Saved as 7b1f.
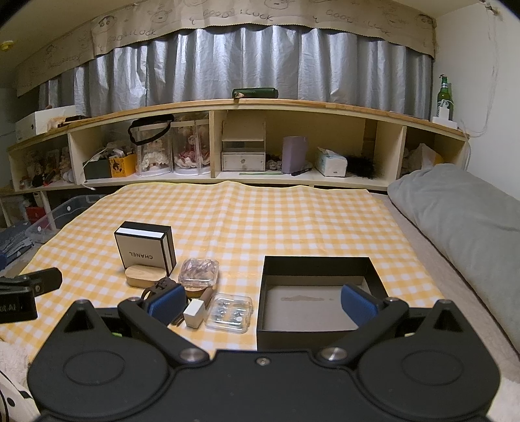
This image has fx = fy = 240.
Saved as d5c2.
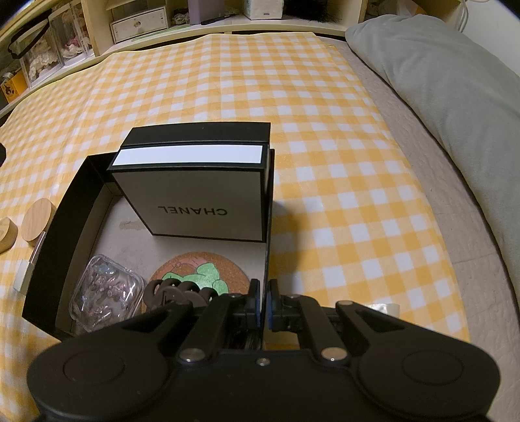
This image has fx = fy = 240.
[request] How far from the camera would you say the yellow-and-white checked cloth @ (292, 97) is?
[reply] around 0.331 m
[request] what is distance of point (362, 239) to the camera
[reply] around 0.225 m
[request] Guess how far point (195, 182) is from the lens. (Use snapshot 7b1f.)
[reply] around 0.872 m
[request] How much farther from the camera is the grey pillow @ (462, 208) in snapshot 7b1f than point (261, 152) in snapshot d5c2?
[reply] 0.366 m
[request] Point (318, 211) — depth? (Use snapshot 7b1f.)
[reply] around 0.709 m
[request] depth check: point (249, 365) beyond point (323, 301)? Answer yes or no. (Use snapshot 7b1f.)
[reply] no
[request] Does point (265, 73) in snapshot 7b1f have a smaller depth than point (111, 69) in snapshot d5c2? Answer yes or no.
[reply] no
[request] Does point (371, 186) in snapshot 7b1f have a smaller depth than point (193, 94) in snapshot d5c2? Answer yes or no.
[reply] no
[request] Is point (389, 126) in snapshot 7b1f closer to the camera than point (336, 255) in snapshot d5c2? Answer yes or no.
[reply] no
